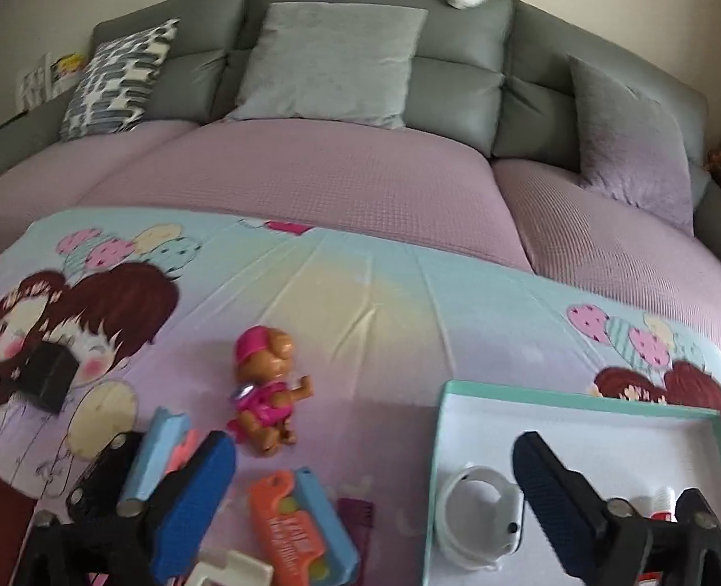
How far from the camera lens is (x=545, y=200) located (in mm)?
571

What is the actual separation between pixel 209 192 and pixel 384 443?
41.0 cm

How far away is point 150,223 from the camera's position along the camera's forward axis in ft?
1.208

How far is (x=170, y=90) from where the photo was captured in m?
0.828

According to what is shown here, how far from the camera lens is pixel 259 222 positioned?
0.382 metres

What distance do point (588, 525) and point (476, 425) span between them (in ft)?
0.524

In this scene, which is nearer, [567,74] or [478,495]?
[478,495]

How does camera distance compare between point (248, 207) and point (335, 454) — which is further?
point (248, 207)

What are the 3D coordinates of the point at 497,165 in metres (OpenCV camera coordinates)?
(0.337, -0.328, 0.795)

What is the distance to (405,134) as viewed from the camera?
707 millimetres

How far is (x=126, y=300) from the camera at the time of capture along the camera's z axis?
26.4 cm

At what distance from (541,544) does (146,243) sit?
0.438m

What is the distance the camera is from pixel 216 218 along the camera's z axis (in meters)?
0.385

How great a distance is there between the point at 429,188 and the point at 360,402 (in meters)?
0.380

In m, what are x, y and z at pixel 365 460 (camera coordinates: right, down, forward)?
(0.002, 0.098, 0.190)

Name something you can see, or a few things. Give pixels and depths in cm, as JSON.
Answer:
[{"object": "desk", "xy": [362, 299], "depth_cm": 29.0}, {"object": "tray", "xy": [573, 402], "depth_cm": 19.8}]

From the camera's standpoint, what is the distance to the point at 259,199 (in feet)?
1.430

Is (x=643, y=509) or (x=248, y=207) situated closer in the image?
(x=643, y=509)
